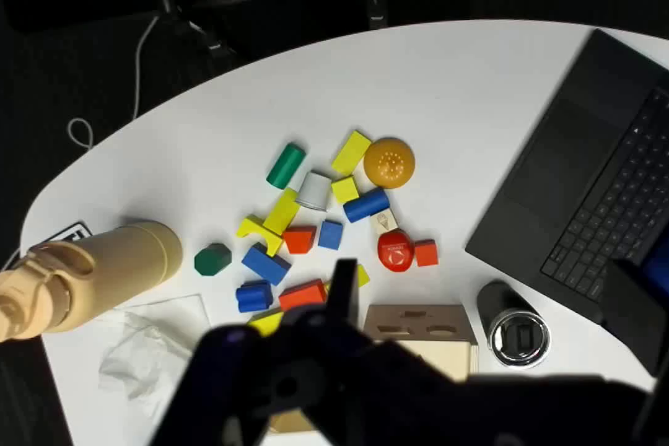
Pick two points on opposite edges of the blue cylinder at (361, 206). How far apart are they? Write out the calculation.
Physical span ≈ 6.2 cm
Edge pixels: (346, 213), (387, 196)
Apparent span = √((387 - 346)² + (213 - 196)²) = 44 px
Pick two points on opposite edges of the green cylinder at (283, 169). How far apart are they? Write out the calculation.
Physical span ≈ 6.4 cm
Edge pixels: (273, 186), (298, 146)
Apparent span = √((298 - 273)² + (186 - 146)²) = 47 px
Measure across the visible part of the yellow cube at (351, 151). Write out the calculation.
Physical span ≈ 6.1 cm
Edge pixels: (338, 172), (362, 135)
Apparent span = √((362 - 338)² + (172 - 135)²) = 44 px
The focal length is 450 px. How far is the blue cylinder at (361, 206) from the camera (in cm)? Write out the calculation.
Distance from the camera = focal length · physical span / apparent span = 450 · 6.2 / 44 = 63.4 cm
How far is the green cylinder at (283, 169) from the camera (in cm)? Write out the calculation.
Distance from the camera = focal length · physical span / apparent span = 450 · 6.4 / 47 = 61.3 cm
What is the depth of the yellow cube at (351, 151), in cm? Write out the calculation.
Distance from the camera = focal length · physical span / apparent span = 450 · 6.1 / 44 = 62.4 cm
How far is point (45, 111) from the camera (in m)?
1.458
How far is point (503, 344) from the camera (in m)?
0.552
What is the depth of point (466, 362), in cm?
55.7
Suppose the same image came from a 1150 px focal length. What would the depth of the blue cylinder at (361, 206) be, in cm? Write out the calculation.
Distance from the camera = focal length · physical span / apparent span = 1150 · 6.2 / 44 = 162.0 cm
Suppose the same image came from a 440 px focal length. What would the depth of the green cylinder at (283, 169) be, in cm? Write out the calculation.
Distance from the camera = focal length · physical span / apparent span = 440 · 6.4 / 47 = 59.9 cm
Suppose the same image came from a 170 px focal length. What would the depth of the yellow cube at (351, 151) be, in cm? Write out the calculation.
Distance from the camera = focal length · physical span / apparent span = 170 · 6.1 / 44 = 23.6 cm
